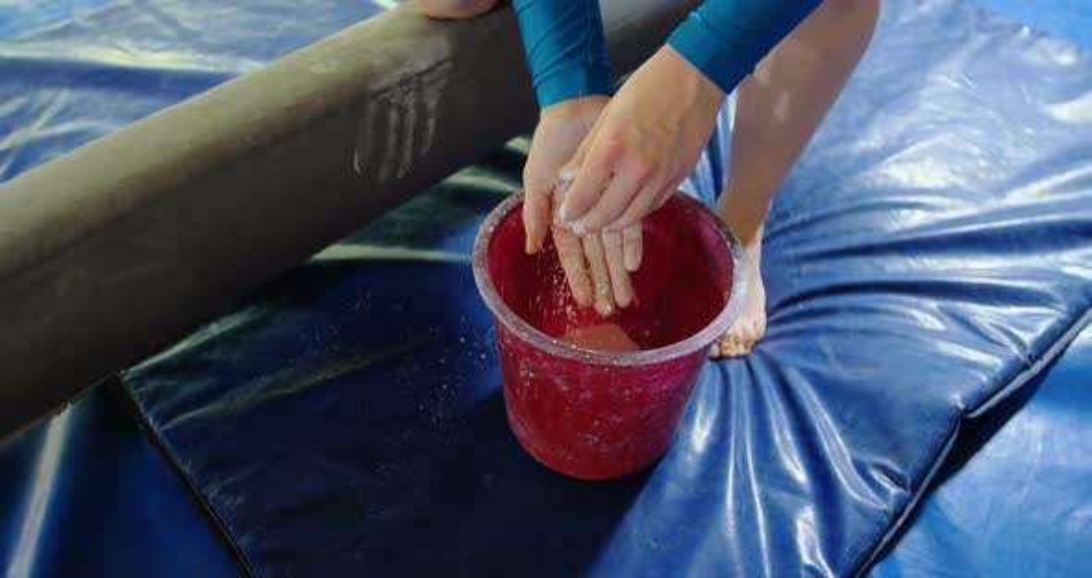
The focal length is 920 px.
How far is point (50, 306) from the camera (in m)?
0.854
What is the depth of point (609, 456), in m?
0.920
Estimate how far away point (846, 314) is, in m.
1.082
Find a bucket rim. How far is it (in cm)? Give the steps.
Position in the image: (598, 354)
Edge pixels: (476, 284), (743, 302)
Size in the image = √((743 - 476)² + (302 - 284)²) = 268 px
Real size ≈ 23.4 cm
Distance from the camera = focal length × real size / size in the image = 920 × 23.4 / 268 = 80.3 cm
